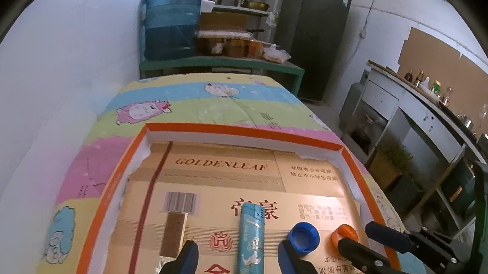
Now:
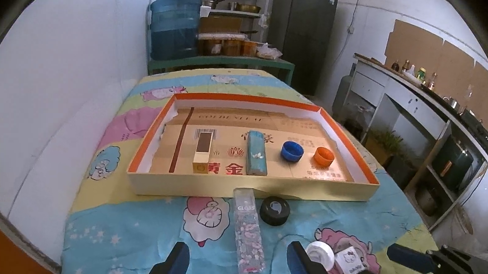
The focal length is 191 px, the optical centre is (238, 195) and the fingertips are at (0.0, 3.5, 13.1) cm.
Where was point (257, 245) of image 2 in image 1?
out of view
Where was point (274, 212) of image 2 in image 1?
out of view
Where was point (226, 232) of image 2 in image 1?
out of view
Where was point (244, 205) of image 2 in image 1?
out of view
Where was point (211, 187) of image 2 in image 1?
out of view
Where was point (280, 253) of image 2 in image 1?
out of view
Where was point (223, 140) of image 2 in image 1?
[204, 216]
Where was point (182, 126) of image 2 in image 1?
[150, 185]
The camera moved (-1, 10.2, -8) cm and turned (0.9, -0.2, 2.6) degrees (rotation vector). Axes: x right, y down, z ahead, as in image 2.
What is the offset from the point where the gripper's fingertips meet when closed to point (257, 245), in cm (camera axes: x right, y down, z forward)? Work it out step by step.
In image 1: out of view, so can't triangulate
Estimated depth ≈ 14.8 cm
Right of the camera = (x - centre x) * depth / focal length = (257 - 238) * 14.8 / 191 = 1.5 cm
Down from the camera = (y - centre y) * depth / focal length = (245 - 195) * 14.8 / 191 = 3.9 cm
Offset = (right, down, depth) - fingertips = (1.5, 3.9, 14.8) - (0.0, 3.5, 13.1) = (1.5, 0.4, 1.7) cm
Between the fingers? no
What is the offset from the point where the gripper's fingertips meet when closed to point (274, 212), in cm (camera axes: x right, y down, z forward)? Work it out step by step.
In image 1: out of view, so can't triangulate
Estimated depth ≈ 18.0 cm
Right of the camera = (x - centre x) * depth / focal length = (274 - 238) * 18.0 / 191 = 3.4 cm
Down from the camera = (y - centre y) * depth / focal length = (212 - 195) * 18.0 / 191 = 1.6 cm
Offset = (right, down, depth) - fingertips = (3.4, 1.6, 18.0) - (0.0, 3.5, 13.1) = (3.4, -1.9, 4.9) cm
Between the fingers? no
